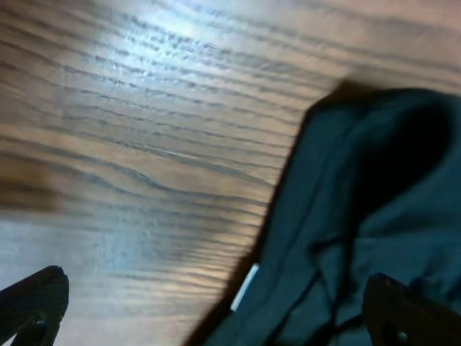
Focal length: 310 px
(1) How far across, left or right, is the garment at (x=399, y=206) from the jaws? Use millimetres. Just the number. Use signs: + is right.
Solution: +89
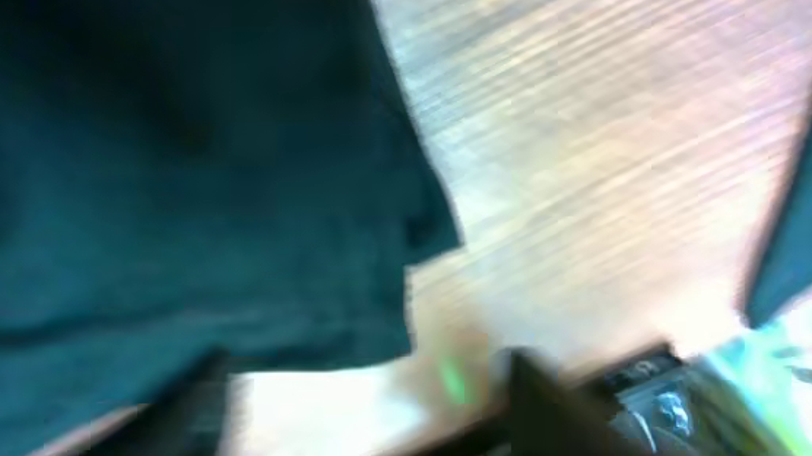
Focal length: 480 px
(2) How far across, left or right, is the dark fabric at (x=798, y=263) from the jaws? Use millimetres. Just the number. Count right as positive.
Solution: +266
